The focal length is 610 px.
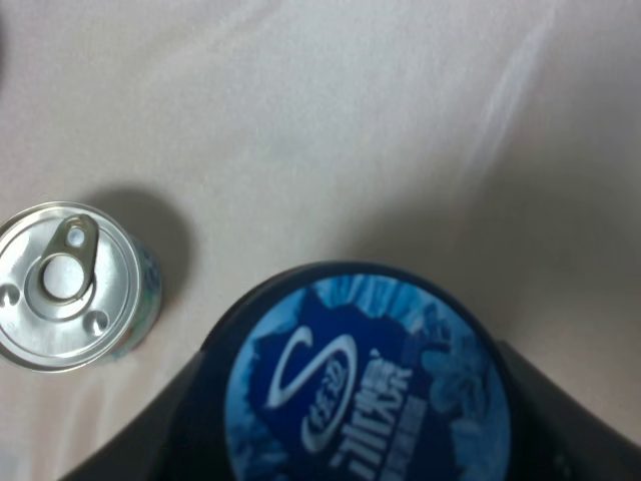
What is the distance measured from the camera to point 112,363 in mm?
269

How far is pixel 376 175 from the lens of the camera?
0.917 feet

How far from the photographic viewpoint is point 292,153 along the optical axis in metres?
0.283

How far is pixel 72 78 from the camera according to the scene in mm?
294

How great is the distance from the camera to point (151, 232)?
27.9 cm

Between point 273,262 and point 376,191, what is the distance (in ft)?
0.185

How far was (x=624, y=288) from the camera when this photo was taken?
0.266 metres

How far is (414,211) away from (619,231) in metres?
0.089

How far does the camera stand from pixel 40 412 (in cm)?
26.7

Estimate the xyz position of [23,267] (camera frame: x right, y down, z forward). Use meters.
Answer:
(-0.117, 0.012, 0.243)

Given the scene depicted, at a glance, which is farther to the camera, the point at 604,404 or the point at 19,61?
the point at 19,61

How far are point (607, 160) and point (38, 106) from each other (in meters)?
0.265

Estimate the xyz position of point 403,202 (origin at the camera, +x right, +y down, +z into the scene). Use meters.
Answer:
(0.038, -0.016, 0.277)

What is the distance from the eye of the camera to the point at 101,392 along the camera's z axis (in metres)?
0.267

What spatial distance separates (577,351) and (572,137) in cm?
9.5

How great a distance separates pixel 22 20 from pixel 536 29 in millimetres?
247

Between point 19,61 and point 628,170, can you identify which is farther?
point 19,61

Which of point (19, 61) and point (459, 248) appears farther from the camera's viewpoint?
point (19, 61)

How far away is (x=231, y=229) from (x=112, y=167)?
0.209 feet

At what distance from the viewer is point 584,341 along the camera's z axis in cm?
26.2

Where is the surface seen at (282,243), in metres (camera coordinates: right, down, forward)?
(-0.017, 0.002, 0.276)
